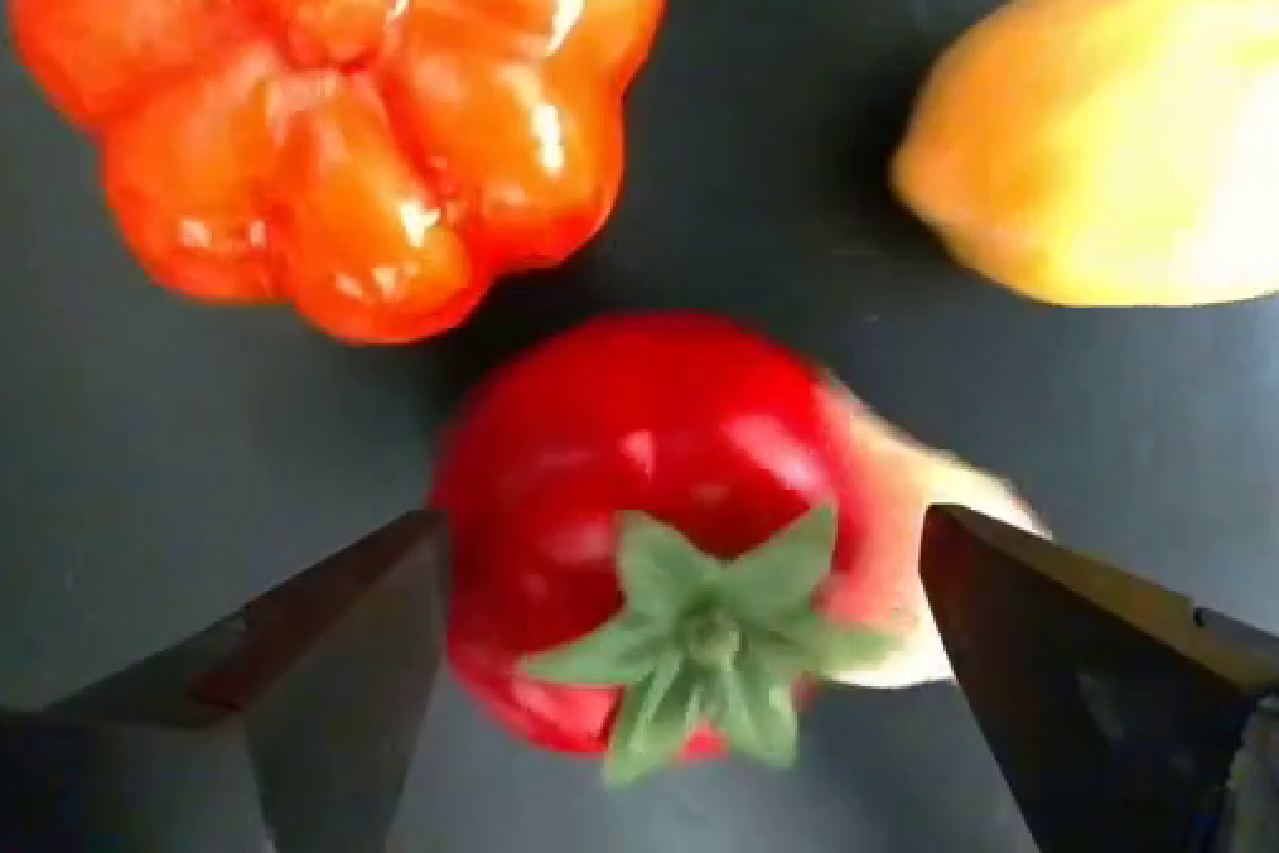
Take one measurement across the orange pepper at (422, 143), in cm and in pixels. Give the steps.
True size ≈ 6.2 cm
Endpoints: (94, 143), (624, 143)
Size in the image = 624 - 94 = 530 px
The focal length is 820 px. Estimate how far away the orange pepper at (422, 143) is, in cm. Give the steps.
Distance = focal length * true size / size in the image = 820 * 6.2 / 530 = 9.6 cm
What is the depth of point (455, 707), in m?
0.171
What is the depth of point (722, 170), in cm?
15.6
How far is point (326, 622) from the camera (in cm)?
7.1
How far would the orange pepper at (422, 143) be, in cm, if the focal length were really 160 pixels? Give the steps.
Distance = focal length * true size / size in the image = 160 * 6.2 / 530 = 1.9 cm
